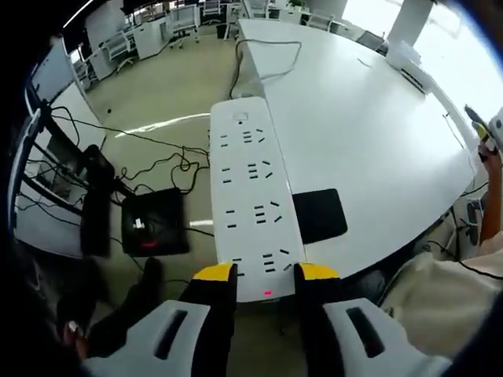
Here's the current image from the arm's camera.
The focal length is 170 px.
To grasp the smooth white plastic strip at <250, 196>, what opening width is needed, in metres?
0.072 metres
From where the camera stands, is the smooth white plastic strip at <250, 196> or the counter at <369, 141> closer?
The smooth white plastic strip
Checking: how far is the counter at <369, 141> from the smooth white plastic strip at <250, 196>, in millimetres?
208 millimetres
